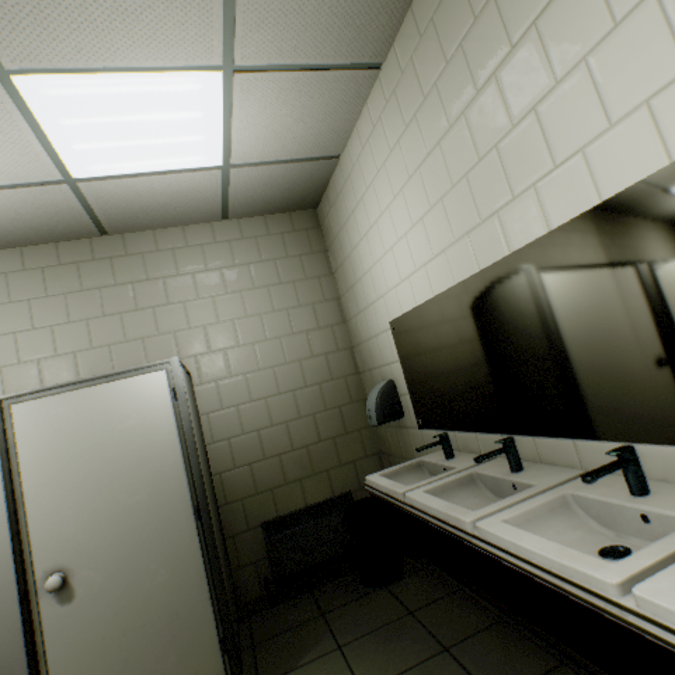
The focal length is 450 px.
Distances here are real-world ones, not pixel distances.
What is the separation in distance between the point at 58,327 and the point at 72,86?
2160 millimetres

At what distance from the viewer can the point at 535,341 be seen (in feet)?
6.14

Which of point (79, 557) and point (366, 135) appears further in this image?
point (366, 135)

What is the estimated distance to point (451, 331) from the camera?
2.52 m

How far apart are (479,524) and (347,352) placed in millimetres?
2830

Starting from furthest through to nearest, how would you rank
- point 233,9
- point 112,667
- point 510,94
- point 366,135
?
1. point 366,135
2. point 112,667
3. point 233,9
4. point 510,94

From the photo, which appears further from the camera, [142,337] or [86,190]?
[142,337]

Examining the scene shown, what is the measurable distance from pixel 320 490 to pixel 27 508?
2.17m

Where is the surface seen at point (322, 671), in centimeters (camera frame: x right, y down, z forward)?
(-8, 191, 276)

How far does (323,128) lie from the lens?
10.0 feet

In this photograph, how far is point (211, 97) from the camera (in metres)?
2.49

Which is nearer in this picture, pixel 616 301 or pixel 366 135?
pixel 616 301

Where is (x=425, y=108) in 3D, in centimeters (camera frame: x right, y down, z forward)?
(46, -119, 223)

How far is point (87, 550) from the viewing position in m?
2.55

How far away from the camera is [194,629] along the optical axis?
2.61 metres

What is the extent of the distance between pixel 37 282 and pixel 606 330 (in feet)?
13.4

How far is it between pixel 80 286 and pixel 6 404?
1.55 m

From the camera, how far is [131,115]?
2.50 meters

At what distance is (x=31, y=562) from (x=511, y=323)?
2.68m

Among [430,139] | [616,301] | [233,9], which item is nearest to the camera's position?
[616,301]

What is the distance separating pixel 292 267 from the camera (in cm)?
431

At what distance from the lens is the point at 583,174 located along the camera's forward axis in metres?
1.44

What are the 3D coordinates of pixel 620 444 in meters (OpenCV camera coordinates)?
(1.02, 0.38, 1.58)
